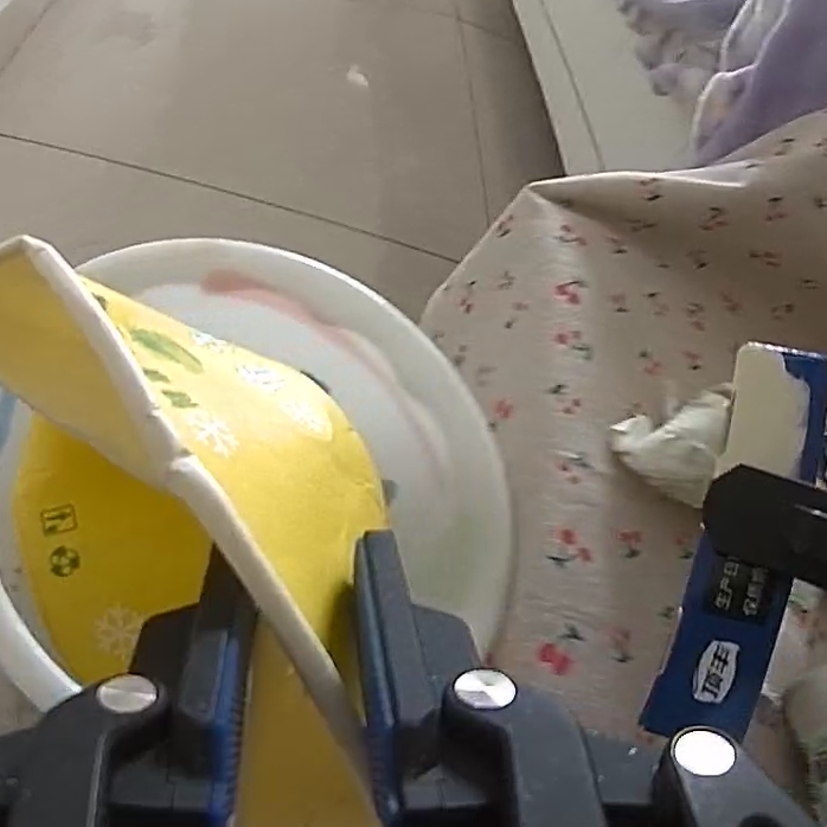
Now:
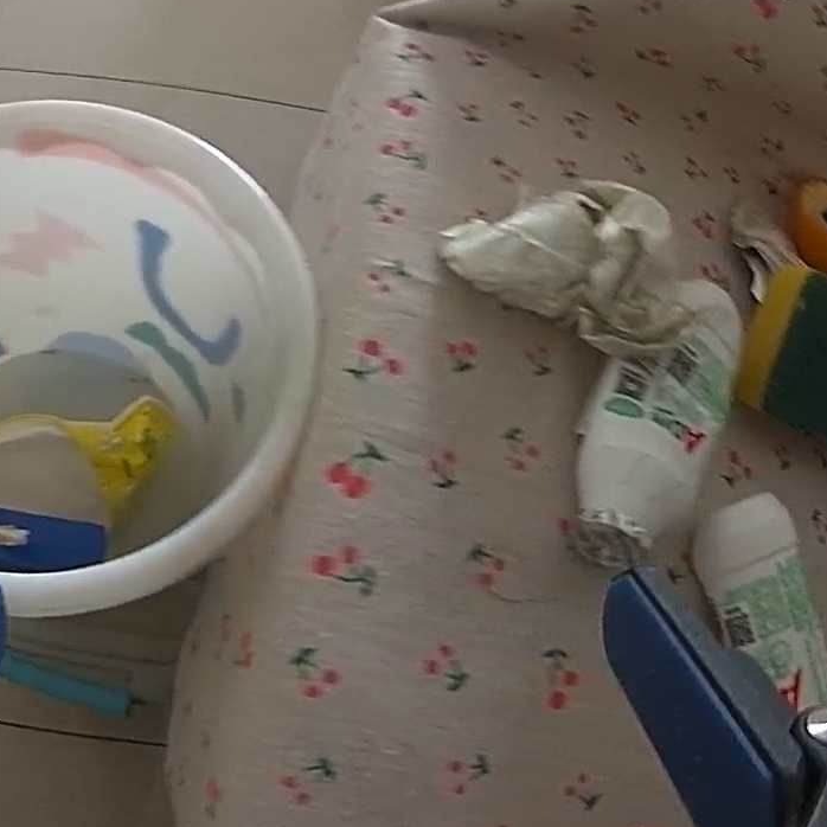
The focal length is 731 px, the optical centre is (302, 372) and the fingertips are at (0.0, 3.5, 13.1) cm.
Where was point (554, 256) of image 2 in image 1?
[711, 457]
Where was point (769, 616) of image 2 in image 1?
out of view
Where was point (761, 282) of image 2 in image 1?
out of view
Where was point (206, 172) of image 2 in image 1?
[392, 337]
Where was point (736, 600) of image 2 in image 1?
out of view
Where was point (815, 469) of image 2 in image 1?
out of view
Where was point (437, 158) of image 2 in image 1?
[600, 348]
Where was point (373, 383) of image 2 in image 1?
[569, 569]
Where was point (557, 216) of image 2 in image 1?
[711, 419]
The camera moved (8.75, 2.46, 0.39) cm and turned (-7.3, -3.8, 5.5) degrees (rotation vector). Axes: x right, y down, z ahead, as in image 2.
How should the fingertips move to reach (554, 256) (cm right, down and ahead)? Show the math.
Same point in image 1: (711, 457)
Lens distortion: too large to triangulate
Estimated depth ≈ 22.8 cm
Right of the camera ≈ 8.3 cm
Down from the camera ≈ -3.8 cm
Offset = (right, down, depth) - fingertips = (8.3, -3.8, 22.8) - (0.0, 3.5, 13.1) = (8.3, -7.3, 9.7) cm
Between the fingers? no
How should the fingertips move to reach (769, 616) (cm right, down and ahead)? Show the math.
Same point in image 1: out of view, so can't triangulate
Estimated depth ≈ 18.8 cm
Right of the camera ≈ 14.9 cm
Down from the camera ≈ 7.8 cm
Offset = (right, down, depth) - fingertips = (14.9, 7.8, 18.8) - (0.0, 3.5, 13.1) = (14.9, 4.3, 5.7) cm
Between the fingers? no
